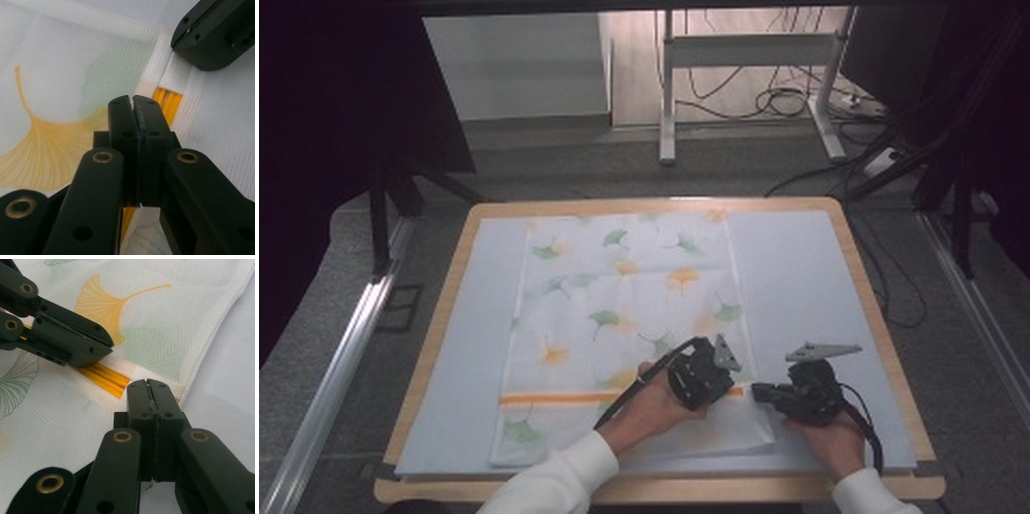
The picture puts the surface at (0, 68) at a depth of twelve centimetres.
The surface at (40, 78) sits twelve centimetres from the camera.
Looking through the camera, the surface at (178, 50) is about eleven centimetres away.
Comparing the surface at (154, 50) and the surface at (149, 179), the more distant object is the surface at (154, 50).
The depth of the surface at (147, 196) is seven centimetres.
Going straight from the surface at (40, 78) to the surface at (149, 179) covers seven centimetres.
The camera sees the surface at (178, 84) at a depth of eleven centimetres.
